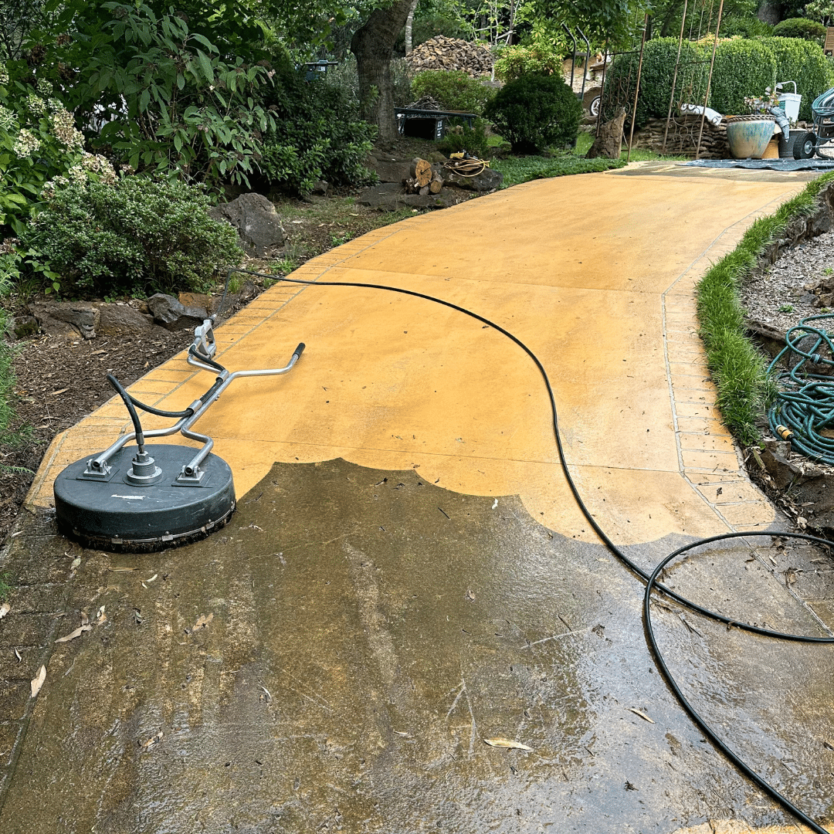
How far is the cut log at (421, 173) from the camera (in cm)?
825.8
